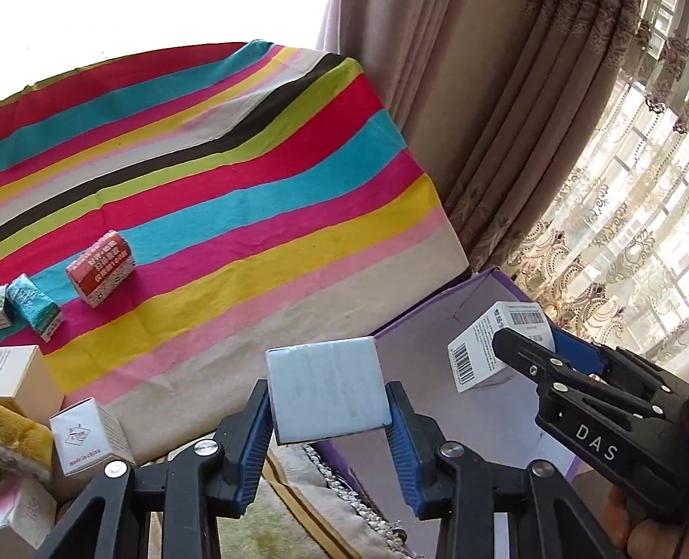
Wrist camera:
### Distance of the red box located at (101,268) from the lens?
Approximately 197 mm.

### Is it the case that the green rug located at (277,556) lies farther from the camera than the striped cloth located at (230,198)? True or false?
False.

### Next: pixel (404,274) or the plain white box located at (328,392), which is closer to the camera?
The plain white box located at (328,392).

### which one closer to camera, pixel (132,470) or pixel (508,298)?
Pixel (132,470).

